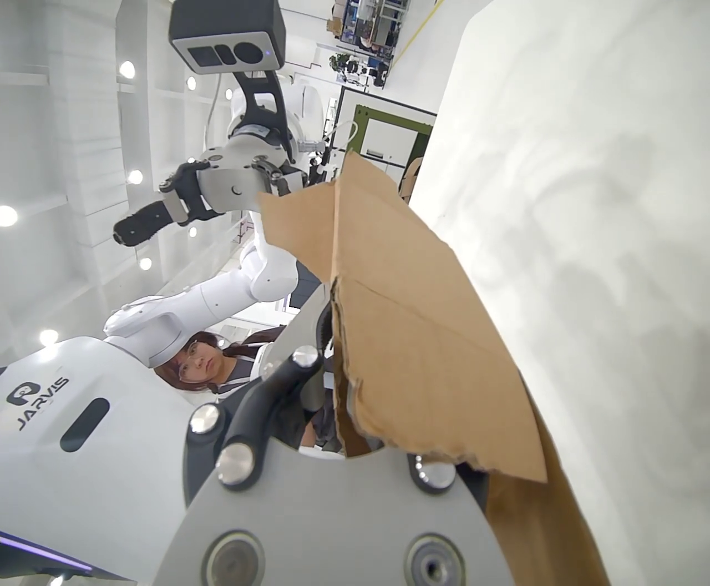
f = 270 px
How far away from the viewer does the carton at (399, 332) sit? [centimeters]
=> I'd estimate 8.2 cm.
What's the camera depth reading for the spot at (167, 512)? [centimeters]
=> 29.6 cm or so.
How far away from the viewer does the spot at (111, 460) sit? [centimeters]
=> 28.9 cm or so.
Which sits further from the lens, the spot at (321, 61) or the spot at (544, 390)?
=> The spot at (321, 61) is more distant.
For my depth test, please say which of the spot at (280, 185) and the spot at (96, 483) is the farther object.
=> The spot at (96, 483) is deeper.
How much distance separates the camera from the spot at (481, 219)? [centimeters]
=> Depth: 34.1 cm.
